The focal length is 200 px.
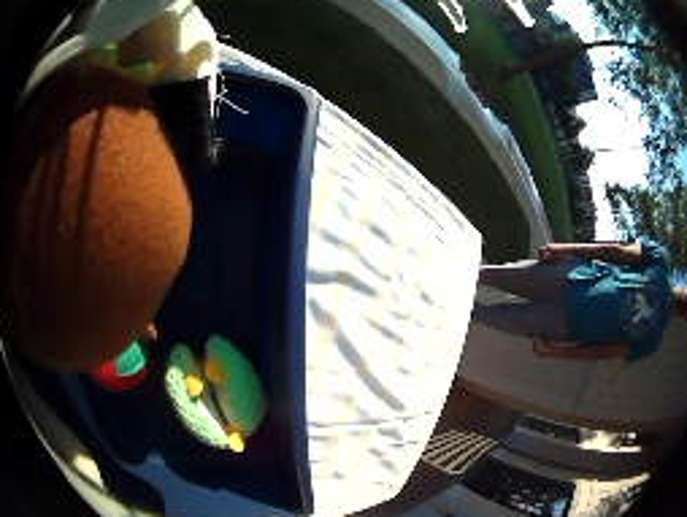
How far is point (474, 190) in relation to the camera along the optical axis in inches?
72.95

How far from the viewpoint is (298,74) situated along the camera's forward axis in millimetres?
934

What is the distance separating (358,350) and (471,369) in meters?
1.78

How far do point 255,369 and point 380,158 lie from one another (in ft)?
0.98

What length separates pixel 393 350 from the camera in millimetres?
288

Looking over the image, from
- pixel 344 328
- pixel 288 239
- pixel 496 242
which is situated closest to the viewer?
pixel 288 239

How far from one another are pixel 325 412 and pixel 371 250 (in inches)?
8.90

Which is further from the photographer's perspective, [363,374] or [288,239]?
[363,374]

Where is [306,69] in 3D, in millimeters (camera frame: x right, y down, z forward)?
(-258, -1191, 955)

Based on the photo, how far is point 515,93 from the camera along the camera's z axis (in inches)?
98.54

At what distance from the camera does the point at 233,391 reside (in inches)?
5.27

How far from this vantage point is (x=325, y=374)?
235 mm

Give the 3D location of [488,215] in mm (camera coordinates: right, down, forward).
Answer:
(1696, -477, 2005)

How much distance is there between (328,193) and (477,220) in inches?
85.56

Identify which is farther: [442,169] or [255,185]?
[442,169]

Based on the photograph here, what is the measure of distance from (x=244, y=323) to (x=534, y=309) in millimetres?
1283

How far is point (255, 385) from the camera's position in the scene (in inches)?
6.06

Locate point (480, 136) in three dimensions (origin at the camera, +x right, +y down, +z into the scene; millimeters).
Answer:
(1709, -1499, 1929)

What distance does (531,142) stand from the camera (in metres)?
2.76

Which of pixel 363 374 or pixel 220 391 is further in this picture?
pixel 363 374

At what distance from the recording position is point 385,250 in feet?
0.91

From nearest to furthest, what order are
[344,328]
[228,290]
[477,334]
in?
[228,290]
[344,328]
[477,334]

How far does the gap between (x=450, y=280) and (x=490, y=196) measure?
2.48 meters
